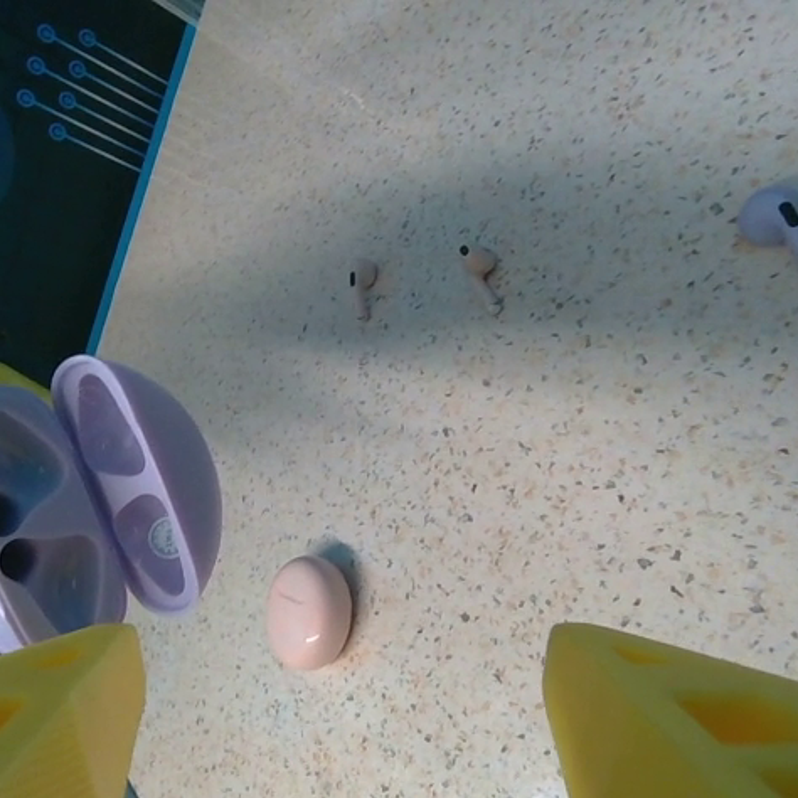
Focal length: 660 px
- Suppose the arm on whichever side of the frame is closer handles the pale earbud at column 773, row 214. Is that the left-side arm?
= no
- When the pale earbud at column 773, row 214 is dragged toward the photo's centre, which side of it leads, right or left?
= left
